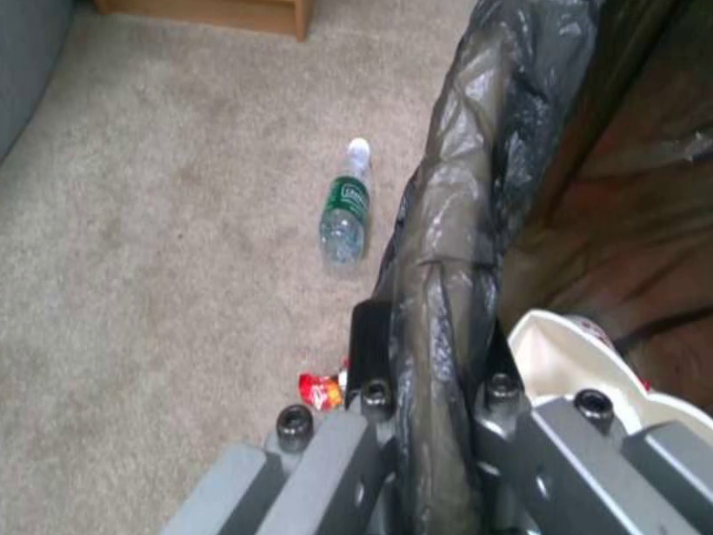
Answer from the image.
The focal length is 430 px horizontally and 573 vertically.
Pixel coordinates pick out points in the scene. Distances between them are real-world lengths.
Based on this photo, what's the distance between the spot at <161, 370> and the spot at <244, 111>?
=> ~0.40 meters
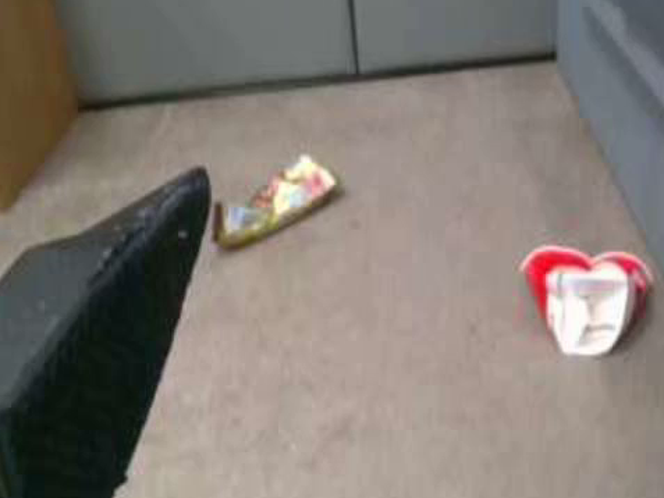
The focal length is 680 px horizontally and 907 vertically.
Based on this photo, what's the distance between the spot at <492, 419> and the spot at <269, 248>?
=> ~0.43 meters
